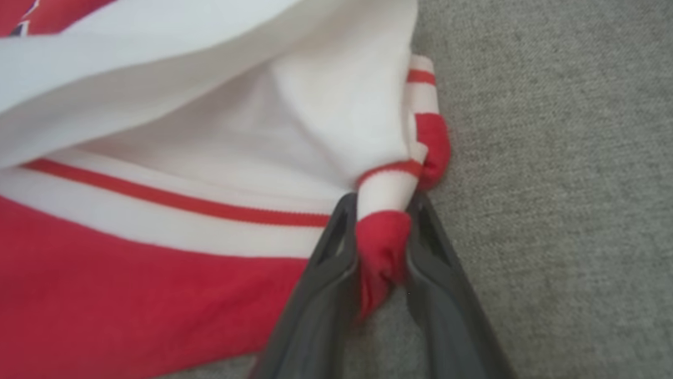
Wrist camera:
**Give the depth of the surface at (61,292) relative to the camera. Answer in centimetres. Round it. Digits only.**
11

**How far away does the surface at (561,220) sit from the point where this was shot in centimetres? Round it. Digits only.**
8

**What's the camera depth reading for the surface at (623,75) in centimetres? Round it. Digits only.**
9

**distance from camera to the surface at (623,9) in centimetres? Round it. Digits only.**
10

**How much distance lies between the surface at (131,341) and the surface at (623,9), point to point in centimetres? Round it. Digits only.**
15

**depth from camera for the surface at (512,320)
Answer in centimetres. Round it. Digits only.**
8

